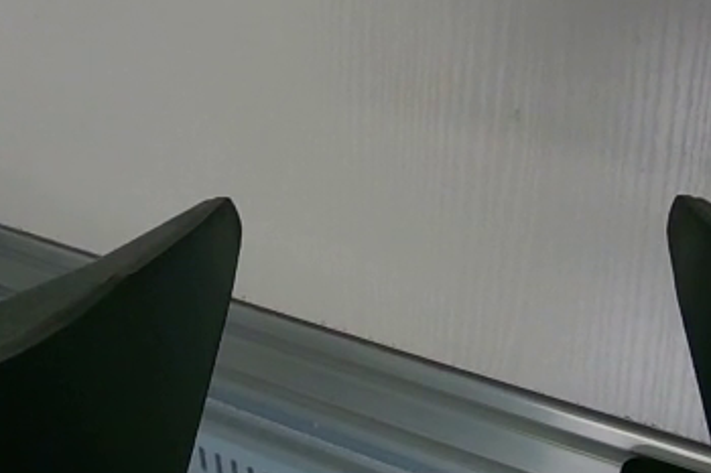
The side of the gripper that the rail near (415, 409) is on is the left.
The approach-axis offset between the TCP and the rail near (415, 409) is 1.9 in.
